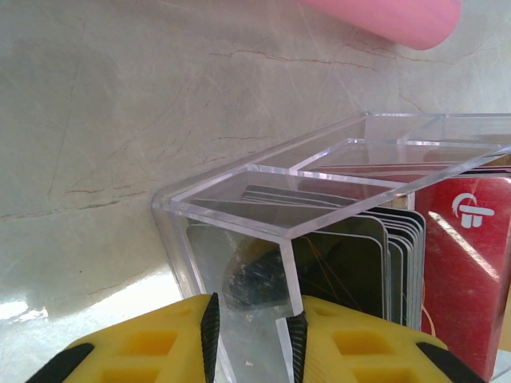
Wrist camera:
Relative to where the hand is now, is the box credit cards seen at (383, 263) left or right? My answer: right.
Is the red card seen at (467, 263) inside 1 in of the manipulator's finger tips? No.
